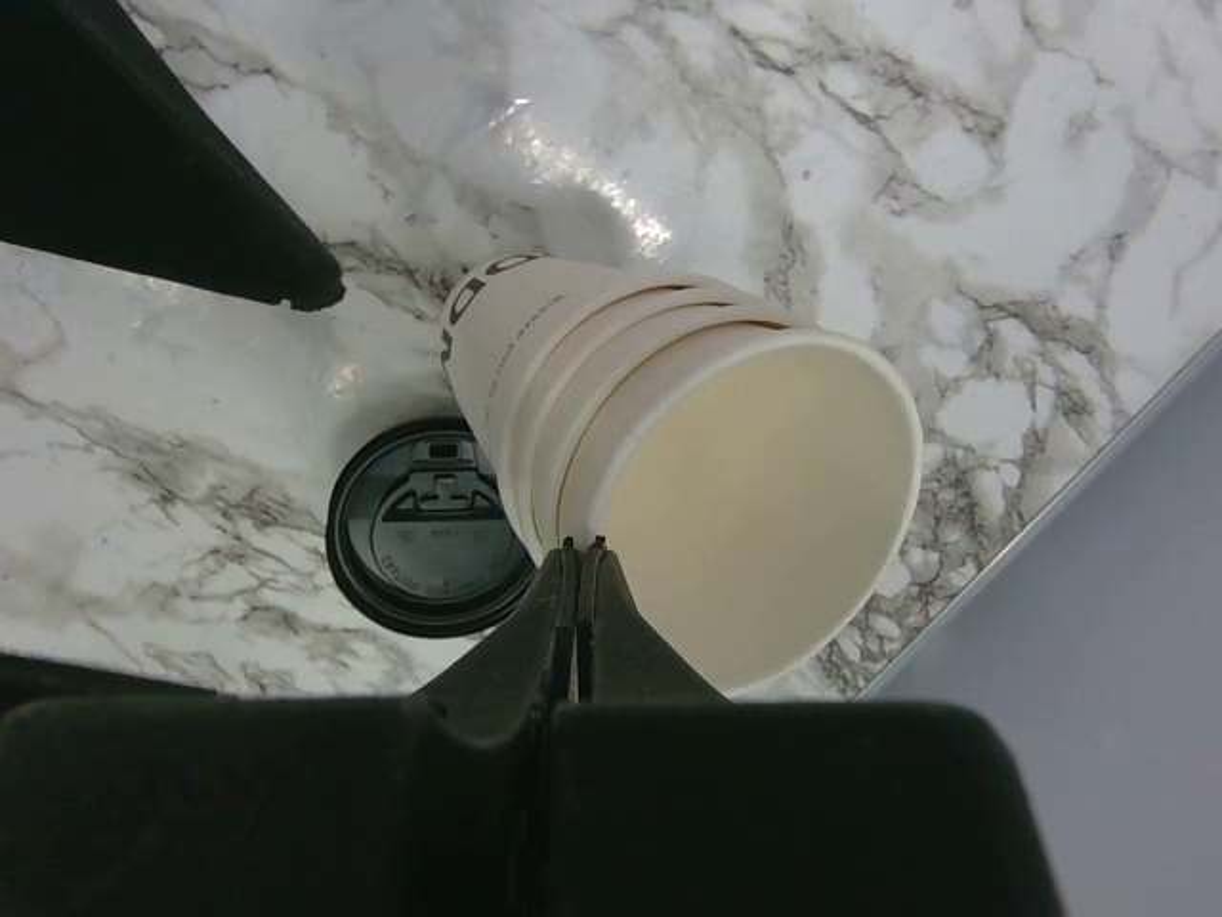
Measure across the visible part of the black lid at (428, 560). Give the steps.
Actual span: about 9.0 cm
Edges: (374, 440), (462, 633)
Span in the image = sqrt((462 - 374)^2 + (633 - 440)^2) = 212 px
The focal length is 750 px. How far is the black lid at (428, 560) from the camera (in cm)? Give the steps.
Distance from the camera = focal length * actual span / span in the image = 750 * 9.0 / 212 = 31.8 cm
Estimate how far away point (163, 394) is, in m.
0.292
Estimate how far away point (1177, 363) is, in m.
0.378
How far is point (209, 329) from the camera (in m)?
0.285
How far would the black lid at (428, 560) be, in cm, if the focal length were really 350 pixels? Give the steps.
Distance from the camera = focal length * actual span / span in the image = 350 * 9.0 / 212 = 14.9 cm
